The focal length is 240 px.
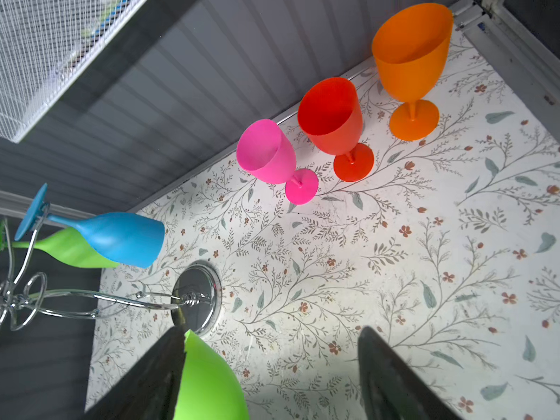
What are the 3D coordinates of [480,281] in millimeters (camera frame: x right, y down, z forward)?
(265, 89, 328)

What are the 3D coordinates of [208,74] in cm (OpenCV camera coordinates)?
(-14.8, -26.3, 47.8)

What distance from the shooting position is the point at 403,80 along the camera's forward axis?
300 mm

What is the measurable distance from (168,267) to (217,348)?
25.2 cm

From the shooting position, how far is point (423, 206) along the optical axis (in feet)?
1.255

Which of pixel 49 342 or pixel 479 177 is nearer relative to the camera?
pixel 479 177

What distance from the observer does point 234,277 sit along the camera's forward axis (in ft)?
1.699

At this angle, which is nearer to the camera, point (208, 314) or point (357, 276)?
point (357, 276)

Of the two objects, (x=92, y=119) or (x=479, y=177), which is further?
(x=92, y=119)

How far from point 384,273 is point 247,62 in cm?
45.0

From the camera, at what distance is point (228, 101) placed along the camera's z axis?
1.785 ft

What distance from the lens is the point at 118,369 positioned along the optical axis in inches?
24.25

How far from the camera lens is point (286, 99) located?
0.576m

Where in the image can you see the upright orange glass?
[411,53]

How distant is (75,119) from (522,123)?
81.2 cm

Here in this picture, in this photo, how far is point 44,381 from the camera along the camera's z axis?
2.021 ft

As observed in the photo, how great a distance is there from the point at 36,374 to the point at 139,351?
29.0 centimetres

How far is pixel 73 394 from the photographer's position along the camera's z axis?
0.658 meters
